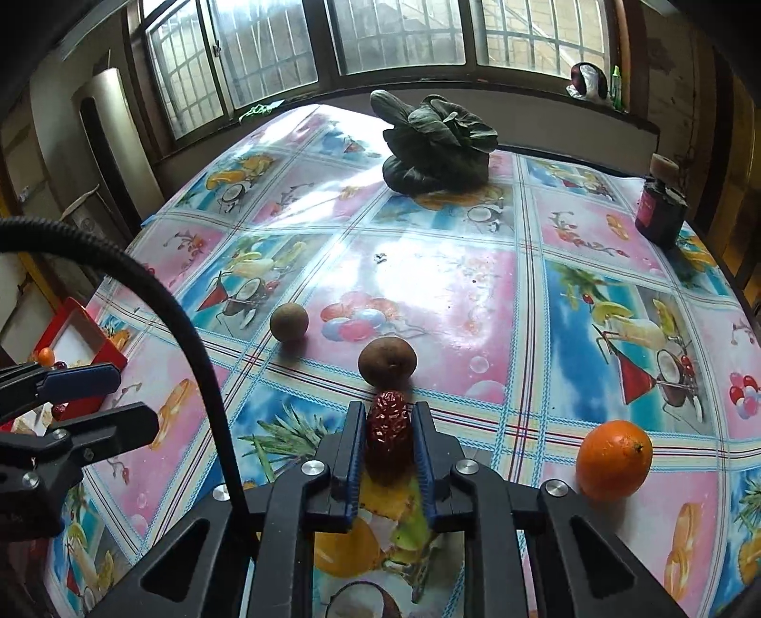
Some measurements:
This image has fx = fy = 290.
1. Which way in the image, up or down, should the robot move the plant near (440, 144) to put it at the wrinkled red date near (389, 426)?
down
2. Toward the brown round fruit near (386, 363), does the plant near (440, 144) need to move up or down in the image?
down
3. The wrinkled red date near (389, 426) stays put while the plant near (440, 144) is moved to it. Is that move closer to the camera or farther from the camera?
closer
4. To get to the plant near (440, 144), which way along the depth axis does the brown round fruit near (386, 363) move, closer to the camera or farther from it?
farther
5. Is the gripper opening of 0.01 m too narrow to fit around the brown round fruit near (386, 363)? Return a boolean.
true
